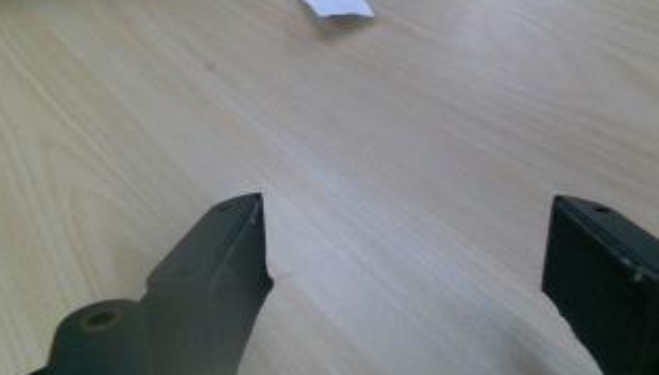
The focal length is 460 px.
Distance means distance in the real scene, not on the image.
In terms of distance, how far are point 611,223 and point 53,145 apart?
0.23m

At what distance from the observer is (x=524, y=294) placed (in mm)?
128

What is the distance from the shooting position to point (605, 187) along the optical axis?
0.14 meters

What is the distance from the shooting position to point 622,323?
2.73 inches

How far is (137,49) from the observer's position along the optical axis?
0.25m

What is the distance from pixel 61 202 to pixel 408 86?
150 millimetres

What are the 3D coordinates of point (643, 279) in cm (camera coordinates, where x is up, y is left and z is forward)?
(-1.4, -4.7, 6.4)

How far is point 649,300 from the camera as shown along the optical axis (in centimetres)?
6.3

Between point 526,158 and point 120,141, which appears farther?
point 120,141

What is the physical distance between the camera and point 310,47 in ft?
0.71

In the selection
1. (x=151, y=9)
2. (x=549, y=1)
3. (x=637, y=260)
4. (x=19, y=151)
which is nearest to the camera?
(x=637, y=260)

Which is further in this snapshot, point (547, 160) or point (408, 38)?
point (408, 38)

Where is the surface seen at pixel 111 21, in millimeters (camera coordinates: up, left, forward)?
(95, 124, 273)

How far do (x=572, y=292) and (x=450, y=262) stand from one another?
0.06 meters

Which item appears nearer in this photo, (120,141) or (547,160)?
(547,160)

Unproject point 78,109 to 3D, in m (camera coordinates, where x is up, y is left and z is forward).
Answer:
(0.037, 0.120, 0.229)

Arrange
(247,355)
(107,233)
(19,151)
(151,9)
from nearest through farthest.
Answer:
1. (247,355)
2. (107,233)
3. (19,151)
4. (151,9)

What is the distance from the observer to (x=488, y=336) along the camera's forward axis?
0.12 metres

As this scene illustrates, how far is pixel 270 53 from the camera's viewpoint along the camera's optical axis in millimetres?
221

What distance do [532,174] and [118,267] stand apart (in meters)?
0.15

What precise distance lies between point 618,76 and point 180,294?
0.17m

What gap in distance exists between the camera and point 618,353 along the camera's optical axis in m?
0.07
